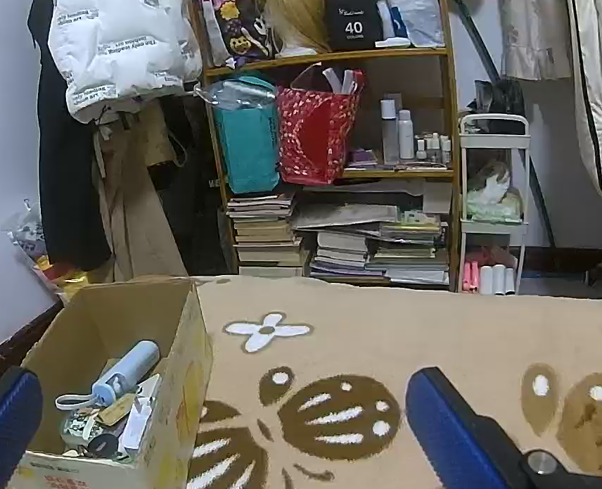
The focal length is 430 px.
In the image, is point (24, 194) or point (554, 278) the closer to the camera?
point (24, 194)

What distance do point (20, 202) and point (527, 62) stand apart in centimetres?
159.9

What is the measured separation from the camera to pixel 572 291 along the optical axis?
4.083 feet

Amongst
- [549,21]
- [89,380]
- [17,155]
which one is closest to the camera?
[89,380]

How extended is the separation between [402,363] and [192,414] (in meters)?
0.231

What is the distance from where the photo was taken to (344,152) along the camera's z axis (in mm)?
1119

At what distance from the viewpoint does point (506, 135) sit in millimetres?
1008

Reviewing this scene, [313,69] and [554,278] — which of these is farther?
[554,278]

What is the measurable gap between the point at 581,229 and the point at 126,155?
1515mm

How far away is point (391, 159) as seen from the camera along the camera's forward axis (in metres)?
1.218

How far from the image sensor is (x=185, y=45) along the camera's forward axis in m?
0.974

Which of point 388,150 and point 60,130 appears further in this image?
point 388,150

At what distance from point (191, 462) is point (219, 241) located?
3.389ft

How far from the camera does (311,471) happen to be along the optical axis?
34.1 centimetres

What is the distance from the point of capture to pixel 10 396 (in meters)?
0.079

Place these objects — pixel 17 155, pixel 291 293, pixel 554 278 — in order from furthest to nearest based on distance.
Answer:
1. pixel 554 278
2. pixel 17 155
3. pixel 291 293

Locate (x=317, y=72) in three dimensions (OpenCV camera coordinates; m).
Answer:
(0.053, -0.437, 1.051)

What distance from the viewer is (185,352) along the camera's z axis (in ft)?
1.218

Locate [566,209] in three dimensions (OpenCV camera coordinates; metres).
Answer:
(0.923, -0.117, 1.291)

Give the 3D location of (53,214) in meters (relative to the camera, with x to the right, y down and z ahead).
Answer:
(-0.687, -0.084, 1.070)

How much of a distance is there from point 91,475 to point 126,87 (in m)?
0.826

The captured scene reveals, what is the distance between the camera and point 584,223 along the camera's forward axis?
4.233 ft

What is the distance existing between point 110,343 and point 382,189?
2.989ft
